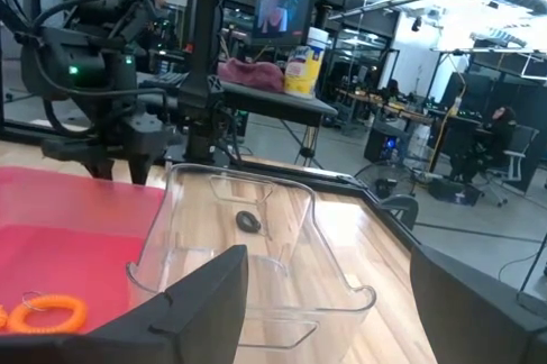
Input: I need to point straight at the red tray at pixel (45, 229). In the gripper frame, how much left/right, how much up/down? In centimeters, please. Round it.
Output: Left 30 centimeters / down 12 centimeters.
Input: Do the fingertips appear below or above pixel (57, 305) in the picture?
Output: Above.
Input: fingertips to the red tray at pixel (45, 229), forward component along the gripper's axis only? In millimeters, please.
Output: About 280 millimeters.
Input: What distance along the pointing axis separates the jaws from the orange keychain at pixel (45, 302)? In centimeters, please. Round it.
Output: About 16 centimeters.
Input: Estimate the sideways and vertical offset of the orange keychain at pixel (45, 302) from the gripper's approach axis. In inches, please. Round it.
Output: Left 9 inches / down 5 inches.
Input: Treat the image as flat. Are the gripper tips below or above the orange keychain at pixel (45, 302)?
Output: Above.
